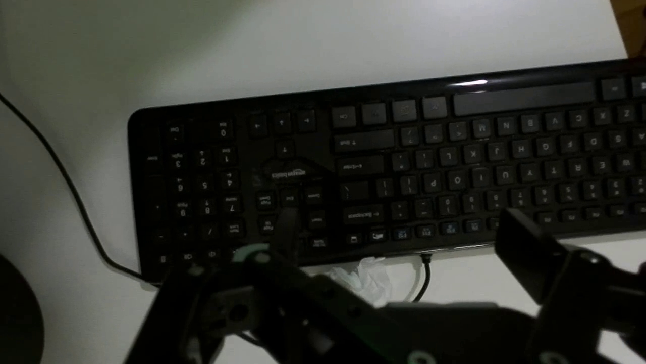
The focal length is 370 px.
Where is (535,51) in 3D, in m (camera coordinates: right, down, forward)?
(0.172, -0.107, 0.302)

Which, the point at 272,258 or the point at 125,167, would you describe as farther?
the point at 125,167

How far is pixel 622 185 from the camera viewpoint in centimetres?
29.0

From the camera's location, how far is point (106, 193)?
1.012 feet

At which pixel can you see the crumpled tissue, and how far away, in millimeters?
[371,280], 290 millimeters

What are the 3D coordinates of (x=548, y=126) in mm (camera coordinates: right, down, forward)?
(175, -44, 289)

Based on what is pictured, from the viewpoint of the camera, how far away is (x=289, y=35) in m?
0.300

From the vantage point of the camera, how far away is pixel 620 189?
0.290m

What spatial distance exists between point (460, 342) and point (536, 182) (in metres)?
0.251

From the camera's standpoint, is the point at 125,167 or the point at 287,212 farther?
the point at 125,167

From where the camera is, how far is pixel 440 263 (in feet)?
1.039

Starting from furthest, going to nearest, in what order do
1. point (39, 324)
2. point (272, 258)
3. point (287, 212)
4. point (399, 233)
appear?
point (39, 324) → point (399, 233) → point (287, 212) → point (272, 258)

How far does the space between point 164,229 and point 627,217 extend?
0.364 metres

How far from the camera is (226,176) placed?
0.951ft

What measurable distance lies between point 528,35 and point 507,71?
1.51 inches

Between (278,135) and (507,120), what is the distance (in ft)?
0.590

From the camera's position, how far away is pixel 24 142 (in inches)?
11.99

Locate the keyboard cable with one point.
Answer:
(427,266)

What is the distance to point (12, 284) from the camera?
30.1 cm
